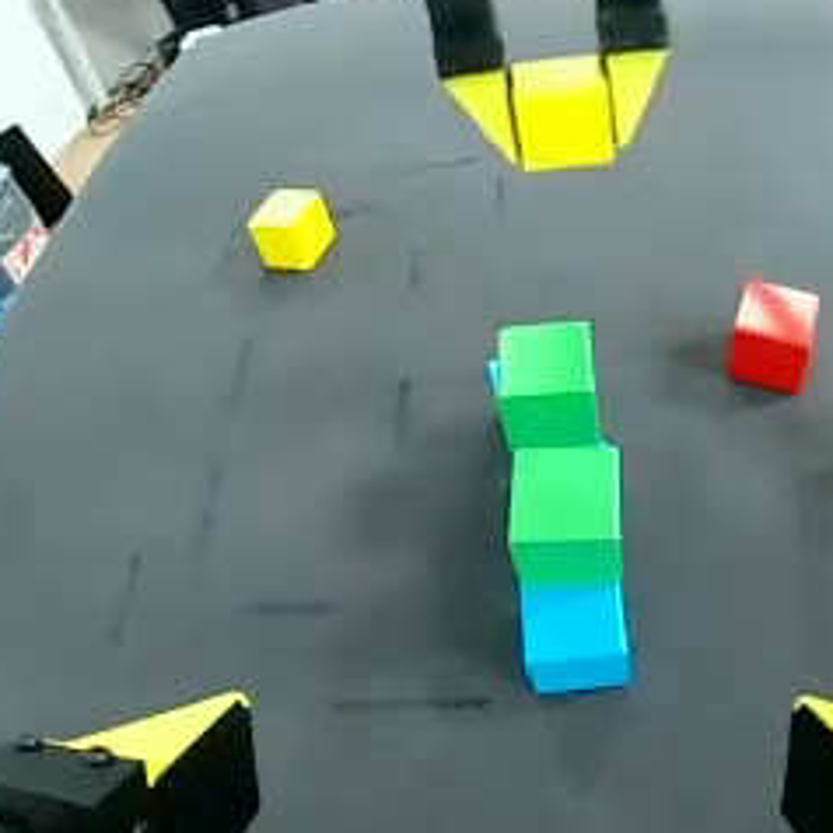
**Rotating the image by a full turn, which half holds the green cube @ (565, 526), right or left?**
Right

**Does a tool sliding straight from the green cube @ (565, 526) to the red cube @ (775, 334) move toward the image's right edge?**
Yes

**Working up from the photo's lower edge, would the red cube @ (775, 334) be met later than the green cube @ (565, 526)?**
Yes

